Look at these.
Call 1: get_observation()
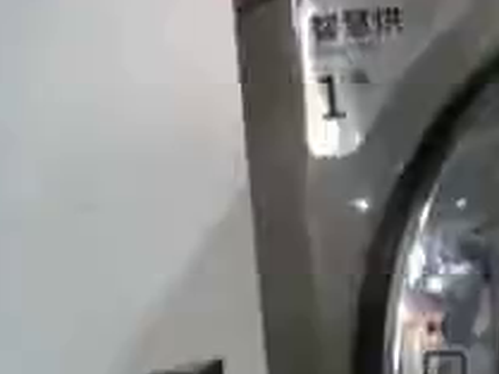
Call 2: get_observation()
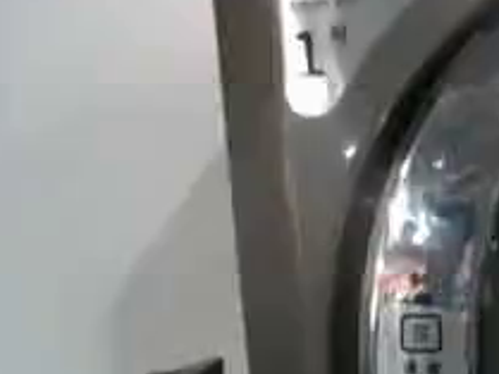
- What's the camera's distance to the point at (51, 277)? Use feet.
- 4.2 ft
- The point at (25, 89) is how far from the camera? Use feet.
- 4.4 ft
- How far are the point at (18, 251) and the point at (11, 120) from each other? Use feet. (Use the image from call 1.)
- 0.7 ft
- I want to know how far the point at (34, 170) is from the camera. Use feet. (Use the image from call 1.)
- 4.4 ft
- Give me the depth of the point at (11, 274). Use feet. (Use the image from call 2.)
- 4.3 ft
